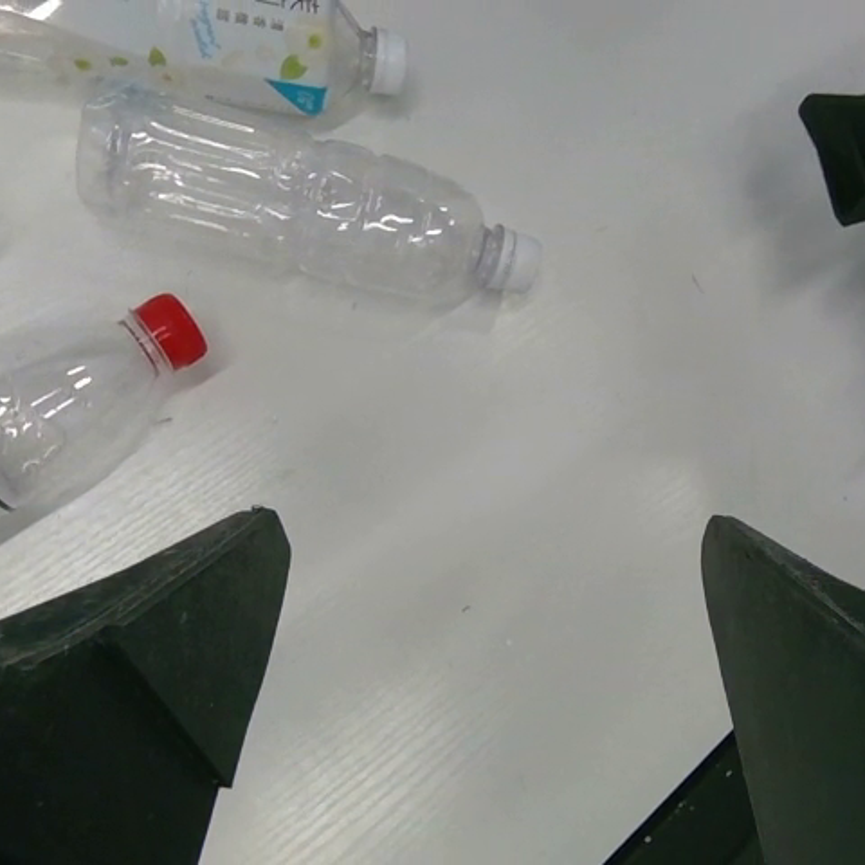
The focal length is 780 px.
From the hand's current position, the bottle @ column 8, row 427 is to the left.
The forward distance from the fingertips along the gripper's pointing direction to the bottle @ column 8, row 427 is 4.2 in.
